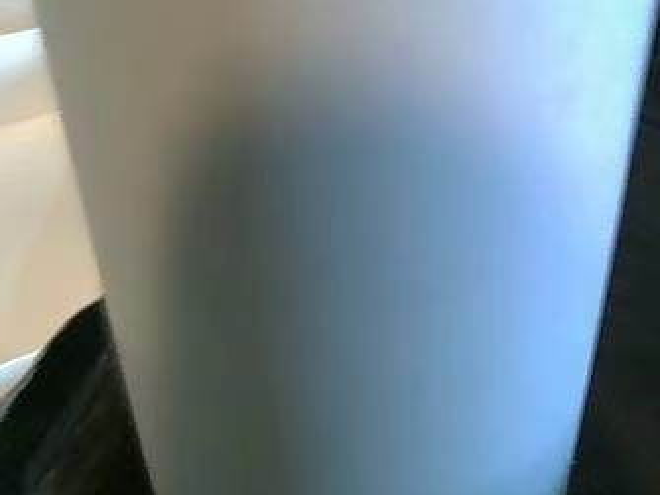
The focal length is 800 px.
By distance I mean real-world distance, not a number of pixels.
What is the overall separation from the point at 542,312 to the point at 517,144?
0.013 metres

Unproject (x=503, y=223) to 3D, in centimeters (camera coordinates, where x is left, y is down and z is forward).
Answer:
(-1.1, -0.1, 4.9)

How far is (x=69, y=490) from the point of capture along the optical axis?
0.064 metres

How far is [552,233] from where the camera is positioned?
0.169 feet

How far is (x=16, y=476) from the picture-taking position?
0.063m

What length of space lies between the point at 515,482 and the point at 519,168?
0.025 meters

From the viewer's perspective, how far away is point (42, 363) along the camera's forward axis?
0.072 m

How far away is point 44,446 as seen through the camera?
0.065 metres

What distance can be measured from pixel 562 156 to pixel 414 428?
0.020m

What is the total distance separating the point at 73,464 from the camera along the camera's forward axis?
6.5 cm

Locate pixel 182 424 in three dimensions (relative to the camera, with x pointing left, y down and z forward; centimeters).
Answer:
(1.1, 1.3, 6.0)

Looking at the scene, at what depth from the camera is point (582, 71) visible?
4.7 centimetres

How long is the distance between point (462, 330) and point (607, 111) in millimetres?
17

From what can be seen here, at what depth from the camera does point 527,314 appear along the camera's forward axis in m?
0.053

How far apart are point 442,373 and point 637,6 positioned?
1.06 inches

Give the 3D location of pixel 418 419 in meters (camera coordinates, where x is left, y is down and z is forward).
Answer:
(-0.006, 0.011, 0.053)

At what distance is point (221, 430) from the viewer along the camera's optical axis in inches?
2.27
